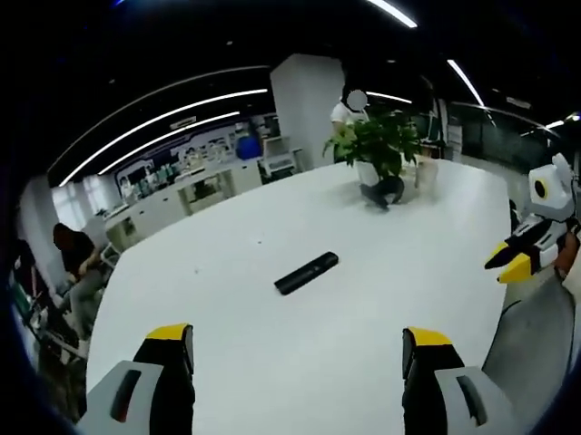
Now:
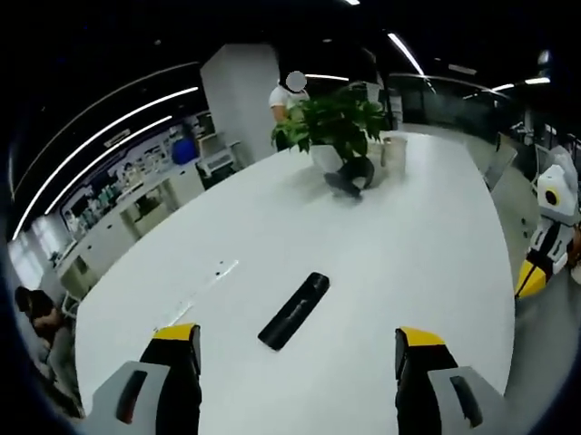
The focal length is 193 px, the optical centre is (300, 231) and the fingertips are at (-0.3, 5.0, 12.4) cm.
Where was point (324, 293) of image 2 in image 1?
[333, 266]
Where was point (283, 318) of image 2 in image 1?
[297, 275]
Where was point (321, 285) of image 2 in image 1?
[332, 261]
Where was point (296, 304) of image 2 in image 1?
[309, 269]
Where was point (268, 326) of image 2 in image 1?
[284, 278]
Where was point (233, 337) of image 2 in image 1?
[255, 283]
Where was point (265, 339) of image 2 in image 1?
[279, 286]
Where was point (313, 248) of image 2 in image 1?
[336, 238]
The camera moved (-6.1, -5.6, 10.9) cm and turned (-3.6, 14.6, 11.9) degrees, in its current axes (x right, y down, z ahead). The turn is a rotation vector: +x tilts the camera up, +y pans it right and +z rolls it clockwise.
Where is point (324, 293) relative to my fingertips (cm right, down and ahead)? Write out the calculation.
In image 1: (333, 266)
Lens distortion: small
Without the rotation = (333, 266) rotated by (3.6, -14.6, -11.9) degrees = (289, 251)
Disparity in y = 251 − 293 = -42 px
Pixels from centre = 251 − 231 = 20 px
Depth = (focal length × move down − pixels from centre × move ahead) ÷ disparity = (193 × (-5.6) − 20 × 10.9) ÷ (-42) = (-1080.8 − 218) ÷ (-42) = -1298.8 ÷ (-42) = 30.9 cm
Right of the camera ≈ 4.1 cm
Down from the camera ≈ 10.4 cm
From the fingertips = (right, down, depth) − fingertips = (4.1, 10.4, 30.9) − (-0.3, 5.0, 12.4) = (4.4, 5.4, 18.5) cm
Between the fingers? no
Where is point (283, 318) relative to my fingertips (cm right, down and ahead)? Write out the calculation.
In image 1: (297, 275)
Lens distortion: too large to triangulate
Estimated depth ≈ 26.7 cm
Right of the camera ≈ -2.4 cm
Down from the camera ≈ 13.1 cm
From the fingertips = (right, down, depth) − fingertips = (-2.4, 13.1, 26.7) − (-0.3, 5.0, 12.4) = (-2.1, 8.1, 14.3) cm
Between the fingers? no
